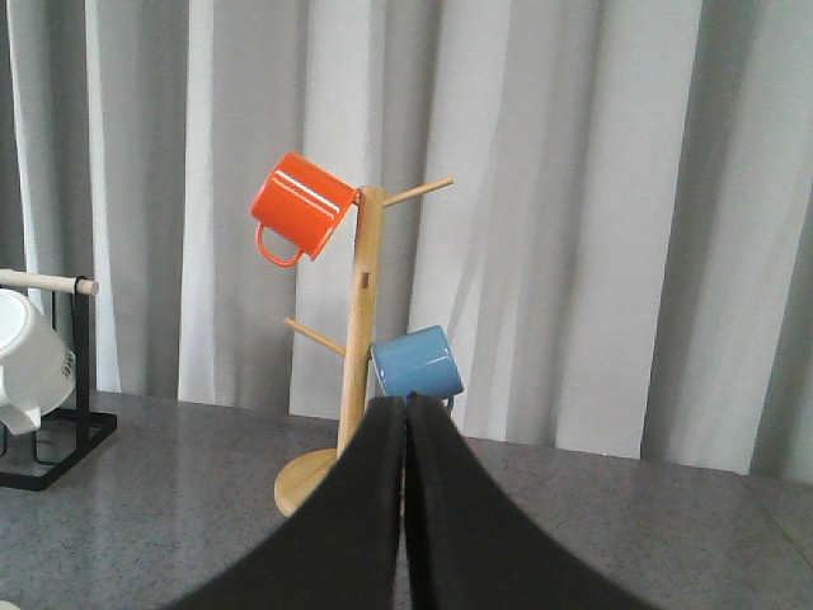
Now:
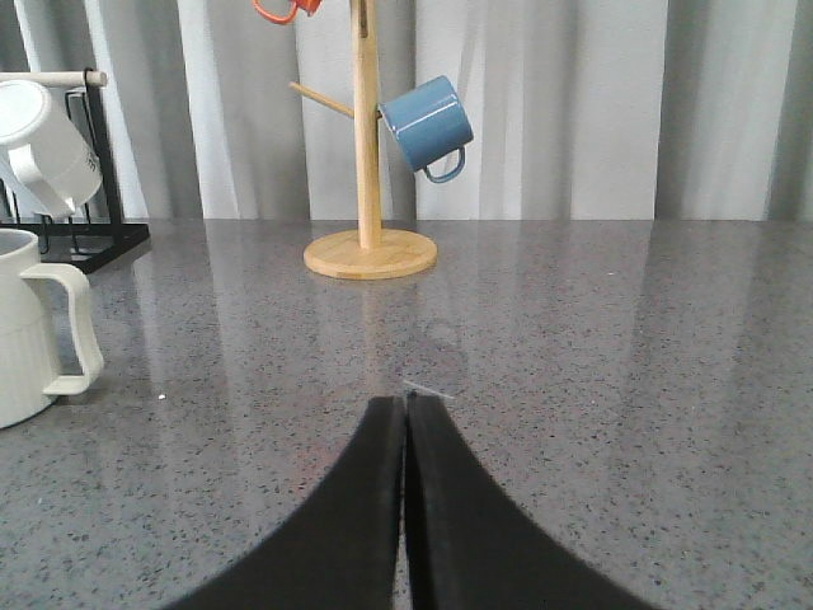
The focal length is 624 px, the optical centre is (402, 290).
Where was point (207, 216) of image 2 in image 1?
[181, 398]
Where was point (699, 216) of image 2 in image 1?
[686, 461]
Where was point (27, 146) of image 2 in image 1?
[1, 368]
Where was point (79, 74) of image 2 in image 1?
[70, 281]
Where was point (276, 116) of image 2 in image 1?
[268, 308]
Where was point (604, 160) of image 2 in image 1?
[593, 396]
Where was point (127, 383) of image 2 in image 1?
out of view
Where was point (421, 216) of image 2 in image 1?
hidden
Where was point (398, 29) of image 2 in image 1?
[399, 246]
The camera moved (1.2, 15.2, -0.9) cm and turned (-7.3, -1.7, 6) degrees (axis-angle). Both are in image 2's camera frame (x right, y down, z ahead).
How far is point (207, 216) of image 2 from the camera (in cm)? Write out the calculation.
Match in image 1: (181, 398)
Lens distortion: small
Corrected for the turn = (181, 398) rotated by (7.3, 1.7, -6) degrees = (213, 338)
Parallax in y = 338 − 216 = 122 px
Pixels from centre = 338 − 290 = 48 px
Depth = (focal length × move down − pixels from centre × move ahead) ÷ parallax = (624 × 15.2 − 48 × (-0.9)) ÷ 122 = (9484.8 − (-43.2)) ÷ 122 = 9528 ÷ 122 = 78.1 cm
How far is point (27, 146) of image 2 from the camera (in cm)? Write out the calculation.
Match in image 1: (1, 368)
Lens distortion: small
Corrected for the turn = (1, 368) rotated by (7.3, 1.7, -6) degrees = (37, 327)
Parallax in y = 327 − 146 = 181 px
Pixels from centre = 327 − 290 = 37 px
Depth = (focal length × move down − pixels from centre × move ahead) ÷ parallax = (624 × 15.2 − 37 × (-0.9)) ÷ 181 = (9484.8 − (-33.3)) ÷ 181 = 9518.1 ÷ 181 = 52.6 cm
